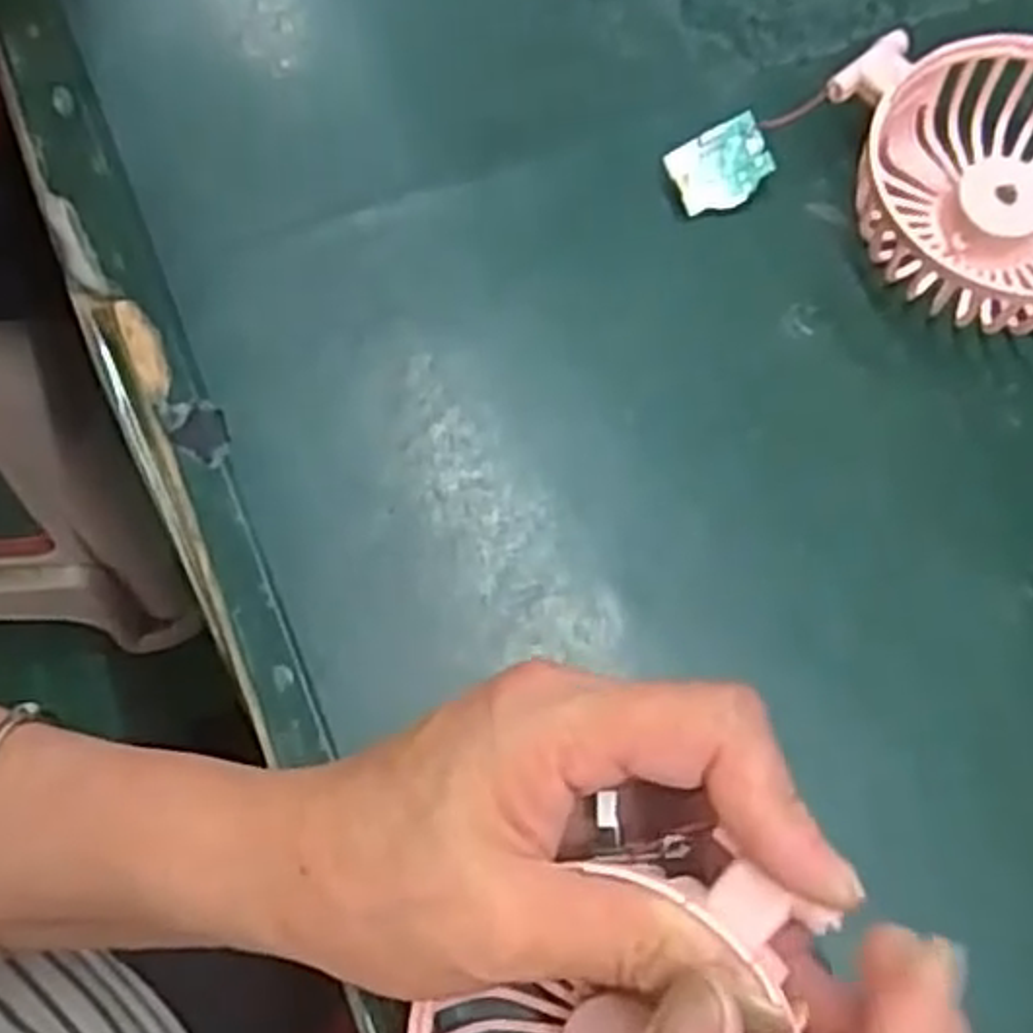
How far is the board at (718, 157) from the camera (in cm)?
36.9
